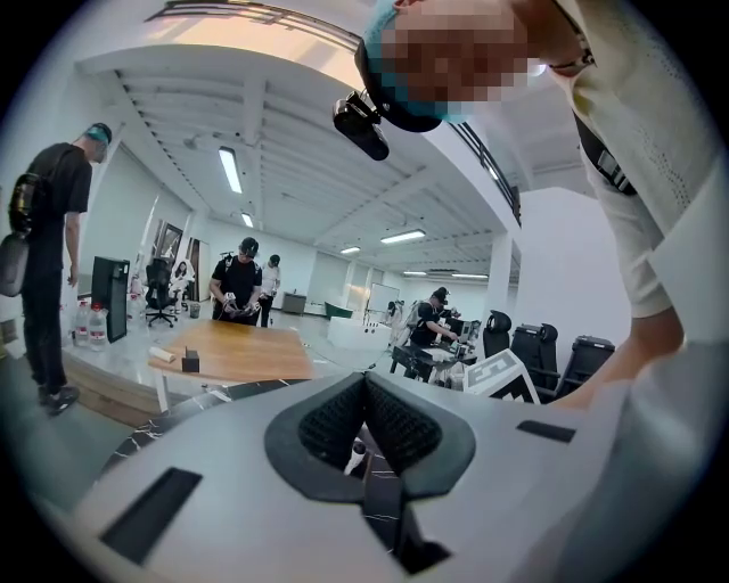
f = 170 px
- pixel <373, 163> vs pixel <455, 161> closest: pixel <455, 161>
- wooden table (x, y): <234, 353>
